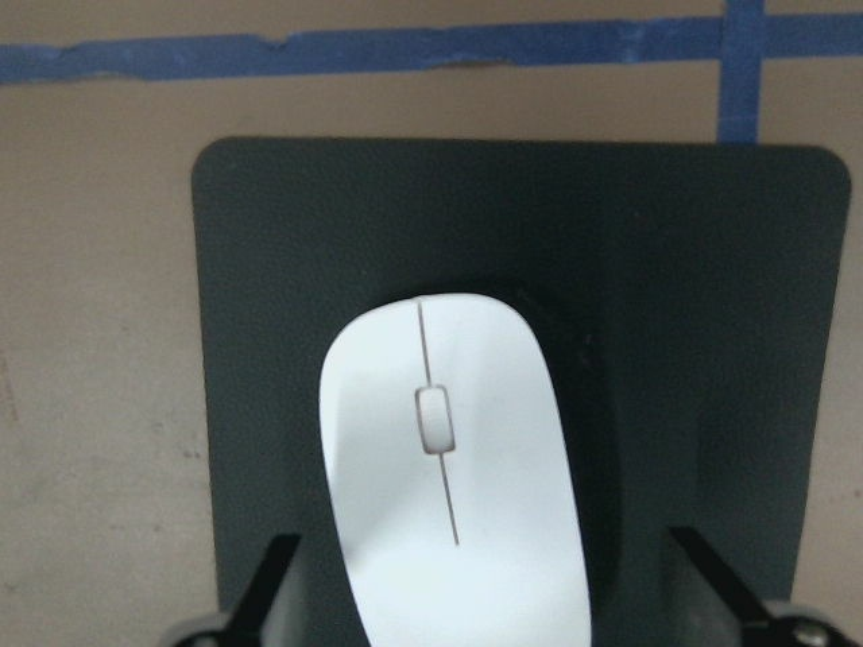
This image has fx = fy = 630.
* **the mouse at (448, 465) vertical offset from gripper line, end-effector frame:** 25 millimeters up
* **side shift to align with the mouse at (448, 465):** 8 millimeters left
